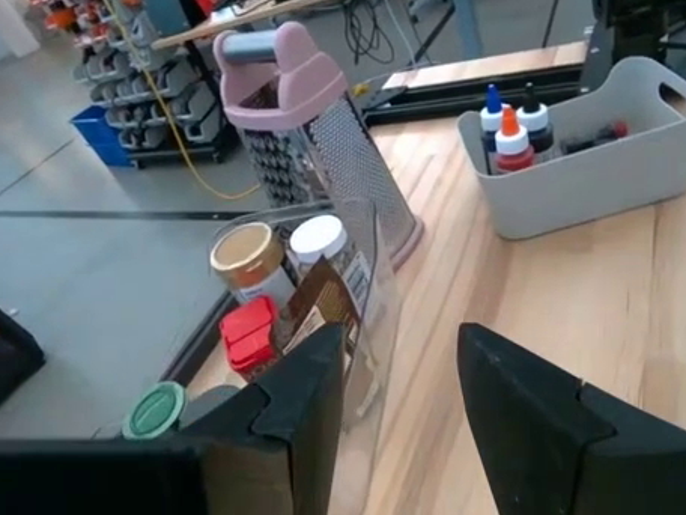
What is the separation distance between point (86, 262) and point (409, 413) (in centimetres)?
280.3

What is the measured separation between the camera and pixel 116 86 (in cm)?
311.3

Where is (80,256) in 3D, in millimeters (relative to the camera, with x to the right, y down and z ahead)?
(-1502, -4, 2827)

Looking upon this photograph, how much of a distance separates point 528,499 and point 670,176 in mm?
440

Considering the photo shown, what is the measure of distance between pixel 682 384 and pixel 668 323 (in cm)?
5.2

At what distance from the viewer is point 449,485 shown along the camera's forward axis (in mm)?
316

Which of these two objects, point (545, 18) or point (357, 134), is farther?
point (545, 18)

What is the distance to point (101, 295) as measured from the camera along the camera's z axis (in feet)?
7.953

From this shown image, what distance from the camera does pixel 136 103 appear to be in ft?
10.201

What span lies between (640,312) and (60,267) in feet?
10.033

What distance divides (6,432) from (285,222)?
2.039 metres

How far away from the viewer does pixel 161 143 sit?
3298 mm

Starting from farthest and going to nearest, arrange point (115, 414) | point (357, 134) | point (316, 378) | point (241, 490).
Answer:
point (115, 414), point (357, 134), point (316, 378), point (241, 490)

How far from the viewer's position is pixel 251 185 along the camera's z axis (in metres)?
2.726

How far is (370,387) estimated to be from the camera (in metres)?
0.388

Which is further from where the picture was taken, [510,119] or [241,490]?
[510,119]

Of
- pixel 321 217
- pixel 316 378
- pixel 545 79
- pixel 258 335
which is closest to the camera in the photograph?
pixel 316 378

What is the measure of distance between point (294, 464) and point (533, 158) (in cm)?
42.0

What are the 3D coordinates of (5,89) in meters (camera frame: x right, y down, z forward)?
(-3.771, -1.875, 5.542)

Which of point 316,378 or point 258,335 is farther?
point 258,335

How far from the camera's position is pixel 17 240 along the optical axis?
335.4 cm

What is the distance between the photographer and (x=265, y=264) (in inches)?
15.84

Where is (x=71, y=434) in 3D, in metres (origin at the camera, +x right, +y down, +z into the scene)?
(-0.980, 0.639, 1.772)
